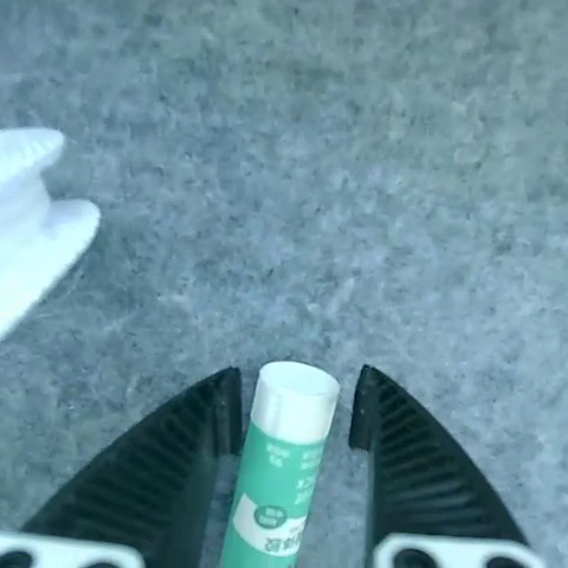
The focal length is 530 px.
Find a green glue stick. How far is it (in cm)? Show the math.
Position in the image: (284, 473)
Edges: (241, 461), (316, 477)
Size in the image = sqrt((316 - 241)^2 + (477 - 461)^2) = 77 px
True size ≈ 1.9 cm
Depth = focal length * true size / size in the image = 530 * 1.9 / 77 = 13.1 cm
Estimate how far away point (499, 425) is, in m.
0.14
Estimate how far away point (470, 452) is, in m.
0.14
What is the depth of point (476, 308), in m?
0.13
